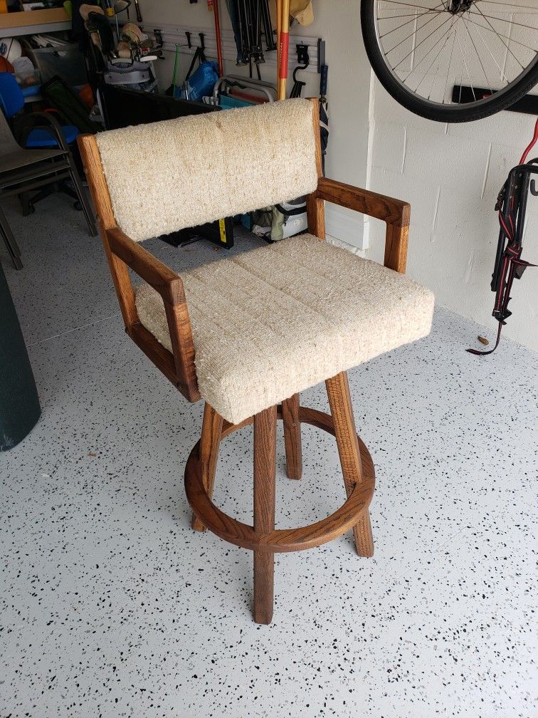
In the real world, the longest dimension of the wooden chair frame is about 3 feet.
The span of the wooden bar stool from edge to edge is 2 feet.
The distance between the lens and the wooden chair frame is 5 feet.
